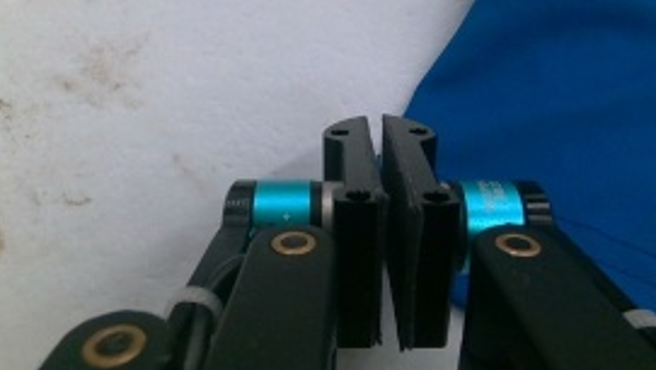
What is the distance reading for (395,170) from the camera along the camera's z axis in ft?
0.293

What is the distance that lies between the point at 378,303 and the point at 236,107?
0.061 m

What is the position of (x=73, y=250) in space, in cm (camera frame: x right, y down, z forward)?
(-5.0, 1.3, 10.5)

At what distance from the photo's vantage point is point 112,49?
125mm

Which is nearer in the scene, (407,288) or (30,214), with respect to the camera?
(407,288)

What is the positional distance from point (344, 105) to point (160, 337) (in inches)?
3.16

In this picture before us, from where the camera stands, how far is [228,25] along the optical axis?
0.435 ft

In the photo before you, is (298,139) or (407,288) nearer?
(407,288)

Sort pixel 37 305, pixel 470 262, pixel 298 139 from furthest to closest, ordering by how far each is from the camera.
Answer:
pixel 298 139 → pixel 37 305 → pixel 470 262

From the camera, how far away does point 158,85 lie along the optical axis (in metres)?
0.122

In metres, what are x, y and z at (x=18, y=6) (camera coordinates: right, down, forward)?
(-0.076, -0.044, 0.127)

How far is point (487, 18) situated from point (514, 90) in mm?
24

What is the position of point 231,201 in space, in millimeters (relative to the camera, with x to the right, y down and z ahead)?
(-16, 3, 86)

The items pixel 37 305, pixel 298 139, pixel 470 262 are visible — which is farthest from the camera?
pixel 298 139

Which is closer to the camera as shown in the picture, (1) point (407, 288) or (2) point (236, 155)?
(1) point (407, 288)

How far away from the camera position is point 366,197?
81mm

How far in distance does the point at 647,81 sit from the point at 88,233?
0.134 meters

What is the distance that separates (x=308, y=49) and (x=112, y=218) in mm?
62

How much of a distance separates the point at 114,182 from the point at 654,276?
111mm

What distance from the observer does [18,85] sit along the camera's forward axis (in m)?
0.118

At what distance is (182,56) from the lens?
0.416ft

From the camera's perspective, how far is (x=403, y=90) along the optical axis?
5.16 inches

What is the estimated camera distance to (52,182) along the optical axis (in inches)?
4.32
